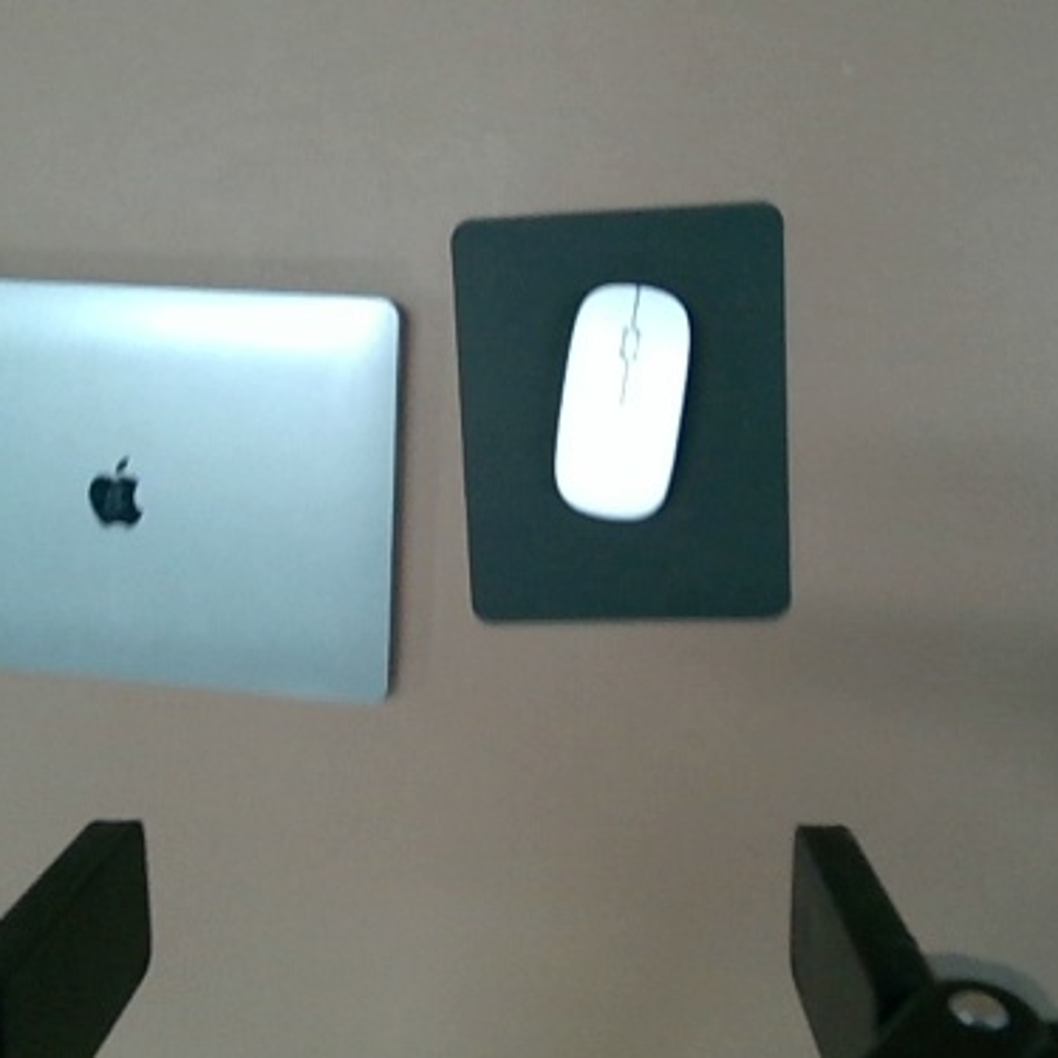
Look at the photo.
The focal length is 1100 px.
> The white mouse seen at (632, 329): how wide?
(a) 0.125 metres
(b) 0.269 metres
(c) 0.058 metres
c
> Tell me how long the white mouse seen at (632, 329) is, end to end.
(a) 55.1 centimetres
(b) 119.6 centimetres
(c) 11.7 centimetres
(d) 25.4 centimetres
c
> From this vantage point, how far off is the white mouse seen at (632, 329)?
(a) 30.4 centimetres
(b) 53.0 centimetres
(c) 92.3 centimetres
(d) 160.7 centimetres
b
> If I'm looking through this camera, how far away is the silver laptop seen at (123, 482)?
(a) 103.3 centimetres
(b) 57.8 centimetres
b
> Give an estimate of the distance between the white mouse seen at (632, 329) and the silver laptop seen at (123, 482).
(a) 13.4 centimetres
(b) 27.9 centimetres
b
